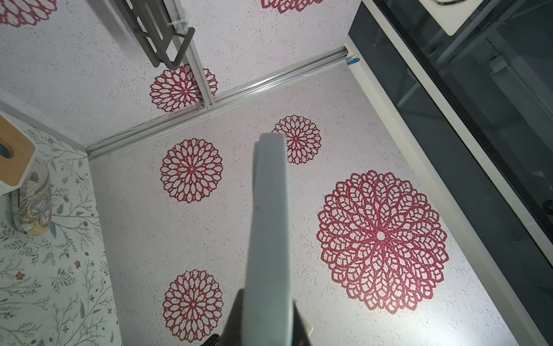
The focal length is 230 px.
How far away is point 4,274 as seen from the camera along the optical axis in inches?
13.72

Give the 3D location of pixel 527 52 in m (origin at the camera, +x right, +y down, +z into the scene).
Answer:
(1.664, -0.749, 1.630)

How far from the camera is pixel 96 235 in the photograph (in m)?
0.591

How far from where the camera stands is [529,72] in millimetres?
1627

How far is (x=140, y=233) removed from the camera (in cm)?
68.8

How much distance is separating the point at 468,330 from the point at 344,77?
2.626ft

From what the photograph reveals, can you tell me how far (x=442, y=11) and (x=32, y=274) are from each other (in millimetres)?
2340

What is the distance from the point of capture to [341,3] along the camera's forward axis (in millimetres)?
679

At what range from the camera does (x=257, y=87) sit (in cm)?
80.4

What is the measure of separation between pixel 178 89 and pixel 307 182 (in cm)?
48.5

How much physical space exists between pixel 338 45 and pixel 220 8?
0.483 meters

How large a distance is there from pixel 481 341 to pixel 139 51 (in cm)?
112.1

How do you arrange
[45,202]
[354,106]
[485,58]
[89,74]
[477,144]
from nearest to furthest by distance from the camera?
1. [45,202]
2. [89,74]
3. [354,106]
4. [477,144]
5. [485,58]

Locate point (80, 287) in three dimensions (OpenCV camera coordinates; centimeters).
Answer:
(-43.3, 23.5, 48.3)

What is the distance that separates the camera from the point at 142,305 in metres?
0.635

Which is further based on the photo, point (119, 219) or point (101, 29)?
point (119, 219)

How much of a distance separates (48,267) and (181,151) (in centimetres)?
43.2

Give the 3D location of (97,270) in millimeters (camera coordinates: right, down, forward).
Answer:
(-450, 228, 552)

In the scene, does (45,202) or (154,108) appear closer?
(45,202)

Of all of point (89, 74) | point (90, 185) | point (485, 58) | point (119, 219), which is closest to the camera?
point (89, 74)

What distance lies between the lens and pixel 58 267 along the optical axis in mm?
449

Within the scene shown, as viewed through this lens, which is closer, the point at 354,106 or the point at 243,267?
the point at 243,267

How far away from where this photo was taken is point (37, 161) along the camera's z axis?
44.4 centimetres
